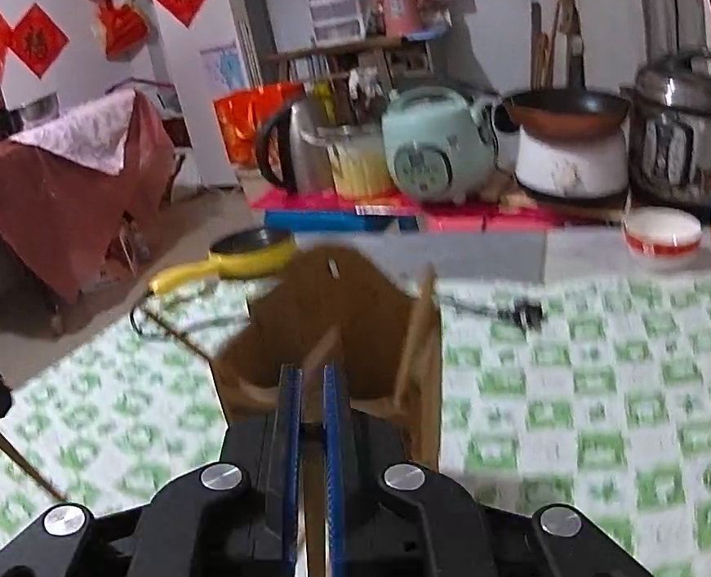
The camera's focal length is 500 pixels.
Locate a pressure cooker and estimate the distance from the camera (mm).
column 673, row 121, 703 mm

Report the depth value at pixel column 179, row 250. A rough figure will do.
That's 2189 mm.

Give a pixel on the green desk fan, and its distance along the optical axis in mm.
This photo doesn't show any green desk fan.

